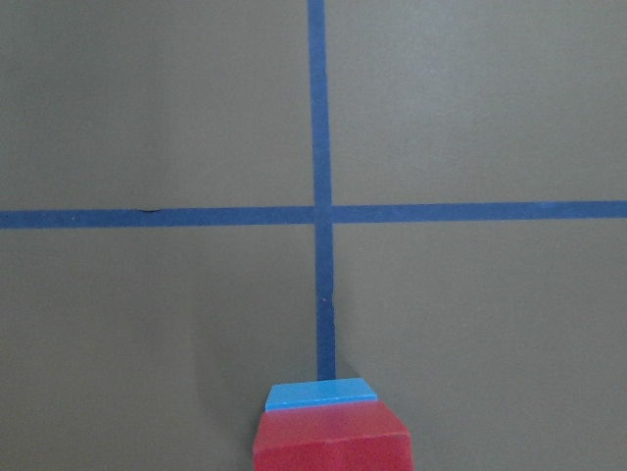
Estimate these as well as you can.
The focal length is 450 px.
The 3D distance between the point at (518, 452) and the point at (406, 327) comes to 0.088 metres.
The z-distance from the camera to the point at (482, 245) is 0.254 metres.
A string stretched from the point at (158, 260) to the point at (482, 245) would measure 0.179 metres.
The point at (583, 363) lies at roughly 0.247 metres from the camera.
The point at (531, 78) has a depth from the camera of 0.268 metres.
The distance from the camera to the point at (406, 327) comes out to 0.247 metres.
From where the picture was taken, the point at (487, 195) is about 0.258 metres away.
